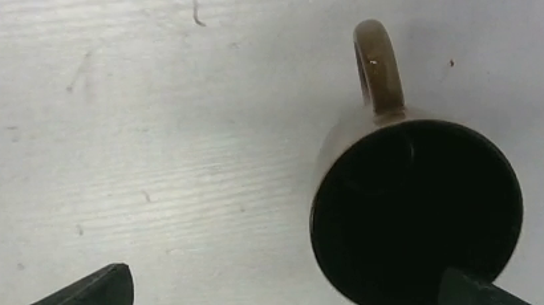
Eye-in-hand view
the dark brown mug at (417, 212) ahead of fingertips along the gripper's pointing direction - 6 centimeters.
the dark brown mug at (417, 212) lateral displacement from the jaws - 5 centimeters to the right.
